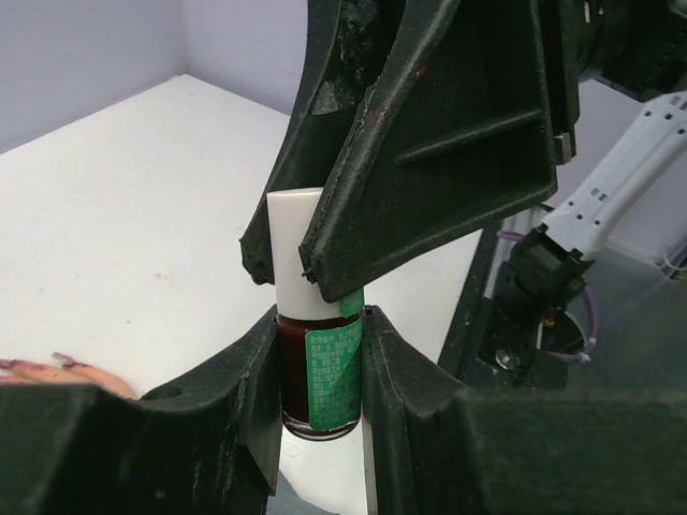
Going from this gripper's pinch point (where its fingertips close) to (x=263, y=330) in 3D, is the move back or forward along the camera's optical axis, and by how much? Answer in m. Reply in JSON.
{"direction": "back", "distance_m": 0.033}

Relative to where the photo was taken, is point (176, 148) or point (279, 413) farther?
point (176, 148)

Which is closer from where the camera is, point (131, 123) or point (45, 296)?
point (45, 296)

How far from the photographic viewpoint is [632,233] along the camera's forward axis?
0.749 meters

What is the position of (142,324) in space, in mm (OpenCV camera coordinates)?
(-234, 71, 478)

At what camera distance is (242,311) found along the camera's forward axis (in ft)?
1.691

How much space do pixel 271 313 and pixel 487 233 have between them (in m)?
0.649

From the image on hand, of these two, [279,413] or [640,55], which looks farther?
[640,55]

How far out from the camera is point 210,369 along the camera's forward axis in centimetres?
8.9

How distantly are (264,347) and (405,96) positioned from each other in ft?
0.227

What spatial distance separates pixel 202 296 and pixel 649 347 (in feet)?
2.069

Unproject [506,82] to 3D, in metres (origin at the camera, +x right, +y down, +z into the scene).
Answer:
(0.046, -0.052, 0.119)

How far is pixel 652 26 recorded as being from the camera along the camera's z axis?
193 millimetres

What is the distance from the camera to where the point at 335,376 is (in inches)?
4.59

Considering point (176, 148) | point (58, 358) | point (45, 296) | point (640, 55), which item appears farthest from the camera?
point (176, 148)

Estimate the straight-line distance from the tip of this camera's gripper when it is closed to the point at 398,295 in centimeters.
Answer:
44.2

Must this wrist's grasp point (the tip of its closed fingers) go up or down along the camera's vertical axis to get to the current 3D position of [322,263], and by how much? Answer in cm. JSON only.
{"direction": "up", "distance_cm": 1.9}

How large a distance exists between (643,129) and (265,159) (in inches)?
21.75

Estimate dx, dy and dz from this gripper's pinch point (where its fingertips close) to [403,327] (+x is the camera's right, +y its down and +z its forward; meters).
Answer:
(0.080, 0.065, 0.394)

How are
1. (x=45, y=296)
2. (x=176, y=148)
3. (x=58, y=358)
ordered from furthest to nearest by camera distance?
(x=176, y=148) > (x=45, y=296) > (x=58, y=358)

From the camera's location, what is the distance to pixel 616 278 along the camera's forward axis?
70.1 centimetres

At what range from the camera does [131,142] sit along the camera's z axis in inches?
27.97

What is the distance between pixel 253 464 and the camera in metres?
0.087

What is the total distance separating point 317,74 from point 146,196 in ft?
1.896

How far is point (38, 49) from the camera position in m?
0.626

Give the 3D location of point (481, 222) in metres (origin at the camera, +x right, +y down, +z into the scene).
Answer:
(0.038, -0.011, 0.118)

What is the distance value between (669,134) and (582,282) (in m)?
0.177
